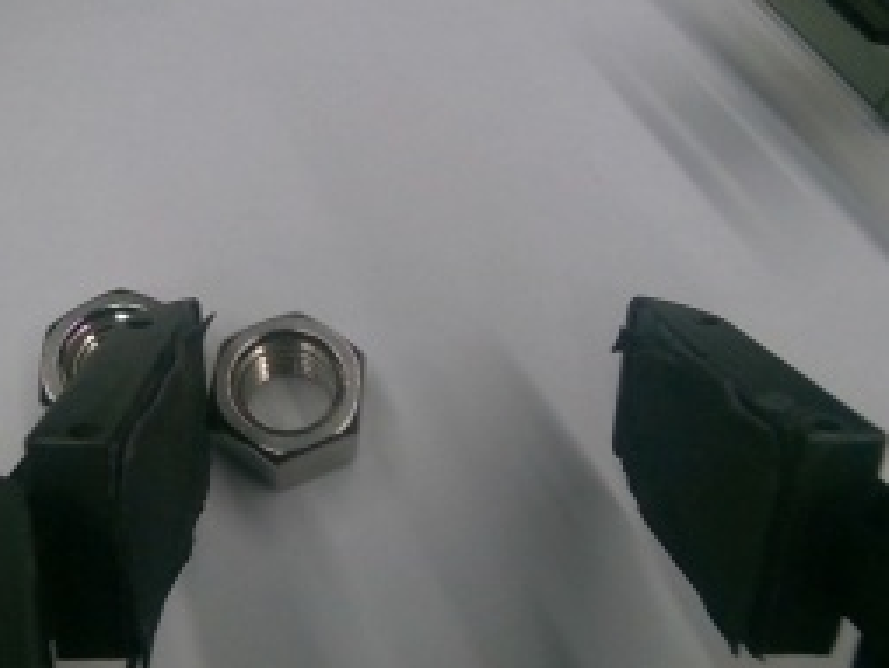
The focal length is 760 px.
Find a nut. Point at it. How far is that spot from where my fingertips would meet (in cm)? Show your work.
Where the fingertips would meet: pixel (405, 348), depth ≈ 11.2 cm
Nut: pixel (288, 347), depth ≈ 11.3 cm
Ahead = object depth − fingertip depth = 11.3 − 11.2 = 0.1 cm
Right of the fingertips ≈ -1.7 cm
Down from the fingertips ≈ 0.0 cm
Distance = √(ahead² + right² + down²) = √(0.1² + (-1.7)² + 0.0²) = 1.7 cm
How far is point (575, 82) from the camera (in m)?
0.152
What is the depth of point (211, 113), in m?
0.145
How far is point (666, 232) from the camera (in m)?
0.134
